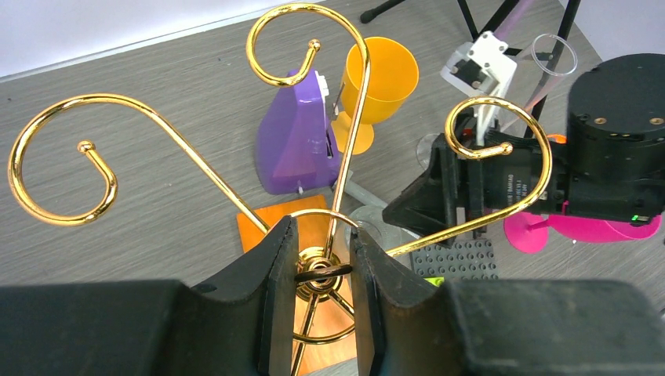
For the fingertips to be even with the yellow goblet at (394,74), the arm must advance 27.9 cm.
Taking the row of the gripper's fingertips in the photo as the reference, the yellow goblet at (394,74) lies above it.
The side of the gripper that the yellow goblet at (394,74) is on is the right.
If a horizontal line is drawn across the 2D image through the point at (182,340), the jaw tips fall above it.
